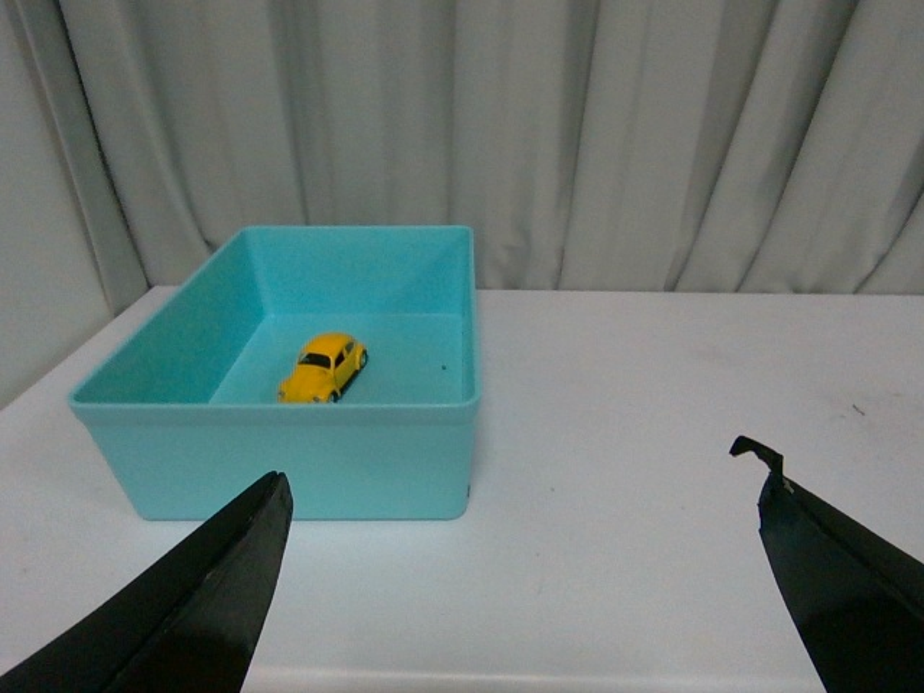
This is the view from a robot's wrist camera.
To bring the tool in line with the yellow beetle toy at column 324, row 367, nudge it left.
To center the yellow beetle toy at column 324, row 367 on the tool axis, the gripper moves 12.7 centimetres left and 18.9 centimetres down.
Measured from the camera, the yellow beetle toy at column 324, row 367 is 49.8 centimetres away.
